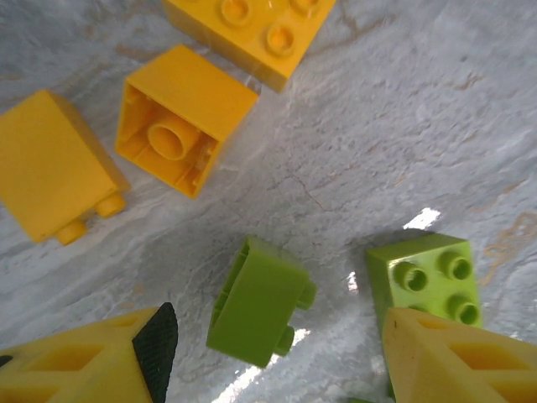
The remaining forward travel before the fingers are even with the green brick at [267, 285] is 0.006 m.
